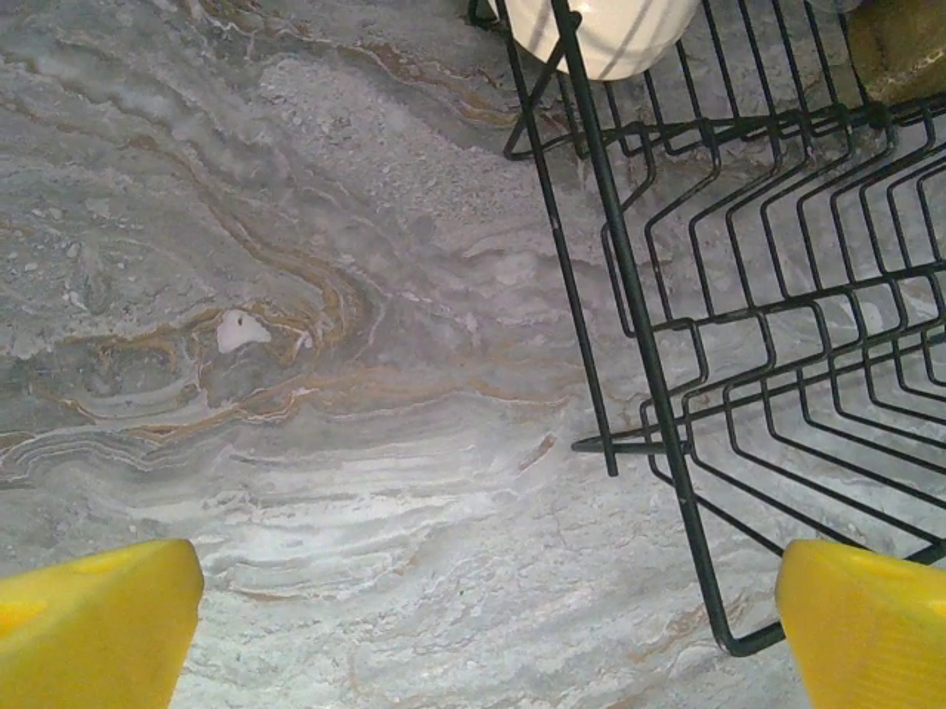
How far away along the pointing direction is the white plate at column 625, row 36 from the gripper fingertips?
229 mm
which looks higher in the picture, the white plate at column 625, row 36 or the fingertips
the white plate at column 625, row 36
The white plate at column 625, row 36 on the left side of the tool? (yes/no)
no
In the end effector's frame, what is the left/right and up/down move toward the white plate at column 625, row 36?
right 62 mm, then up 90 mm
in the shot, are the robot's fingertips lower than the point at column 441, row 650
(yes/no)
no
